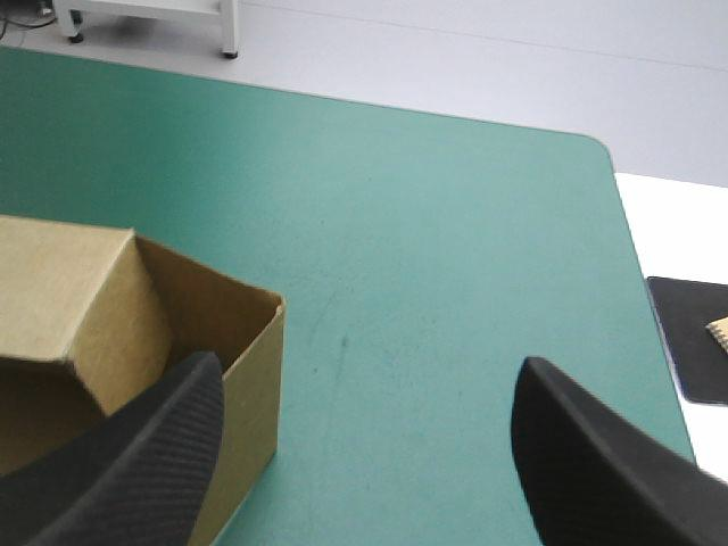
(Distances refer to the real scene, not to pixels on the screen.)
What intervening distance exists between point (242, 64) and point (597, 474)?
5.871 feet

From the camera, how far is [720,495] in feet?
0.237

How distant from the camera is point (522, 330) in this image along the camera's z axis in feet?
1.789

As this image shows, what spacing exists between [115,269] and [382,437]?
0.838 feet

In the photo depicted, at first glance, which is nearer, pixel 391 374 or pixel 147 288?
pixel 147 288

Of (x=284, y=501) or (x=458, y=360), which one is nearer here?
(x=284, y=501)

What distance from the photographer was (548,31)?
2.086 metres

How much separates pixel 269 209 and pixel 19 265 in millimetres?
310

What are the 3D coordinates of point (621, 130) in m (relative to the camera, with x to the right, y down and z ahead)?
(0.805, -0.363, 1.764)

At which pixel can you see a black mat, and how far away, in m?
(689,341), 0.729 m

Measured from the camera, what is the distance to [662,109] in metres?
1.865

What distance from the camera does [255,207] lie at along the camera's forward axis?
1.966 feet

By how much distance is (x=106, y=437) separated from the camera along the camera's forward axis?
0.278ft

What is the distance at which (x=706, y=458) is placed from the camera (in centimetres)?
63.2

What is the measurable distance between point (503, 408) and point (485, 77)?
1.550 metres

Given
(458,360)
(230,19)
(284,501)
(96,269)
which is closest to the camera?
(96,269)

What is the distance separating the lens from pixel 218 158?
2.093ft

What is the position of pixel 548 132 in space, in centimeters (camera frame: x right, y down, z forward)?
(24.7, -15.2, 74.9)
